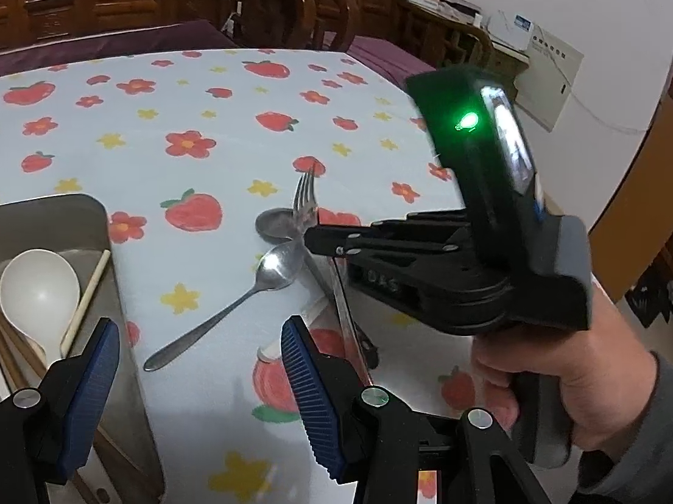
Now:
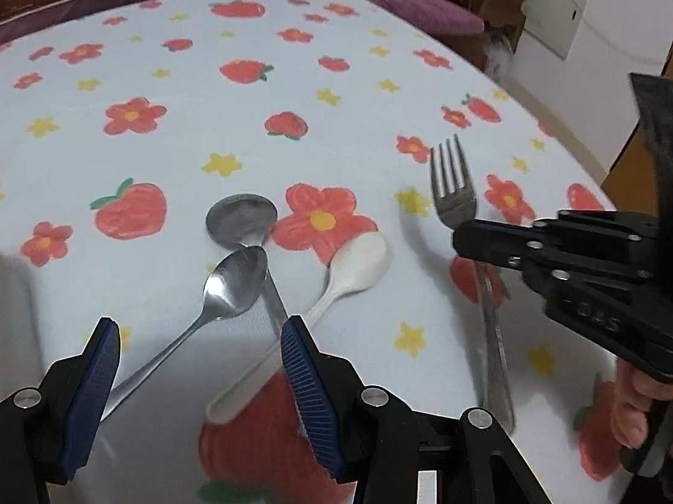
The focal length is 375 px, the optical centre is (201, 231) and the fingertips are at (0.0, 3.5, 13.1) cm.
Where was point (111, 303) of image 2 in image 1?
[182, 274]
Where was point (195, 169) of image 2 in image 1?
[242, 189]
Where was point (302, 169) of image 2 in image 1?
[321, 198]
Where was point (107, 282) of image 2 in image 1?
[178, 260]
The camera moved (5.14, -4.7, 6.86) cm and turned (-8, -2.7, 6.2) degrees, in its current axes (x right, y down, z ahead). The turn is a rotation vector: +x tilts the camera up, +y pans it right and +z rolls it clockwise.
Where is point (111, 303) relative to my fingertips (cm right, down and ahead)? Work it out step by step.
Match in image 1: (182, 274)
Lens distortion: small
Without the rotation = (182, 274) rotated by (8, 2.7, -6.2) degrees = (202, 222)
Parallax in x = 202 − 111 = 91 px
Pixels from centre = 202 − 201 = 1 px
Depth = (focal length × move right − pixels from centre × move ahead) ÷ parallax = (375 × 5.14 − 1 × 6.86) ÷ 91 = (1927.5 − 6.86) ÷ 91 = 1920.64 ÷ 91 = 21.1 cm
Right of the camera ≈ -5.2 cm
Down from the camera ≈ 4.2 cm
Offset = (right, down, depth) − fingertips = (-5.2, 4.2, 21.1) − (0.0, 3.5, 13.1) = (-5.2, 0.7, 8.0) cm
Would the fingertips close on that exact spot? no
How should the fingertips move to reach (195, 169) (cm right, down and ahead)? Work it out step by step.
Match in image 1: (242, 189)
Lens distortion: small
Without the rotation = (242, 189) rotated by (8, 2.7, -6.2) degrees = (253, 129)
Parallax in x = 253 − 195 = 58 px
Pixels from centre = 253 − 201 = 52 px
Depth = (focal length × move right − pixels from centre × move ahead) ÷ parallax = (375 × 5.14 − 52 × 6.86) ÷ 58 = (1927.5 − 356.72) ÷ 58 = 1570.78 ÷ 58 = 27.1 cm
Right of the camera = (x − centre x) × depth ÷ focal length = (195 − 201) × 27.1 ÷ 375 = -0.4 cm
Down from the camera = (y − centre y) × depth ÷ focal length = (169 − 231) × 27.1 ÷ 375 = -4.5 cm
Offset = (right, down, depth) − fingertips = (-0.4, -4.5, 27.1) − (0.0, 3.5, 13.1) = (-0.4, -8.0, 14.0) cm
Would the fingertips close on that exact spot? no
